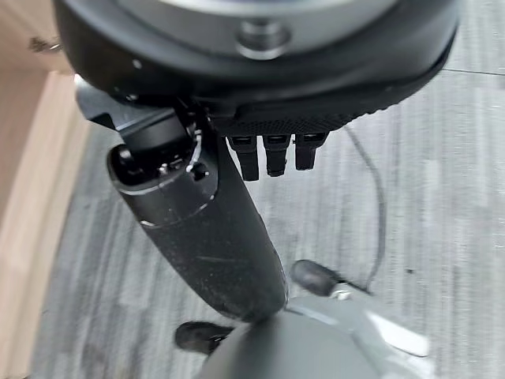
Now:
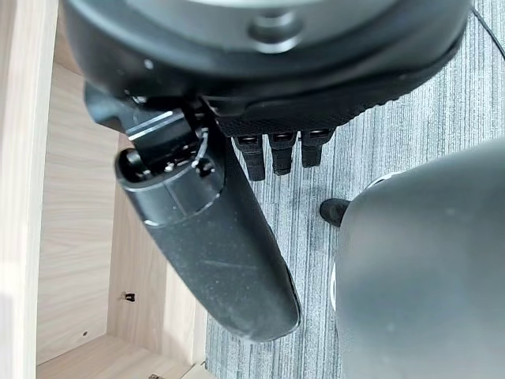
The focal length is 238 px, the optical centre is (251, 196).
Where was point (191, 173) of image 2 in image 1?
moved
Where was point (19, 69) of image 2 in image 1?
out of view
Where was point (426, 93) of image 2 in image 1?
hidden
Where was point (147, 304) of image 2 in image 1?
out of view
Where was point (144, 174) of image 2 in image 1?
on the gripper
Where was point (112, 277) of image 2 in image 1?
out of view
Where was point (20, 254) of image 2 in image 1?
out of view
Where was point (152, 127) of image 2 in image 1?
moved
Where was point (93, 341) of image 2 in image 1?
out of view
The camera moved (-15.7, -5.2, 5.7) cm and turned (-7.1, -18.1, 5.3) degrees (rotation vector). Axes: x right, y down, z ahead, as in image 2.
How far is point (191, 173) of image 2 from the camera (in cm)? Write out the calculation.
Same point in image 1: it moved, so can't triangulate
Estimated depth ≈ 6.4 cm
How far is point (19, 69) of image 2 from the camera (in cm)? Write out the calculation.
Same point in image 1: out of view, so can't triangulate
Estimated depth ≈ 27.2 cm
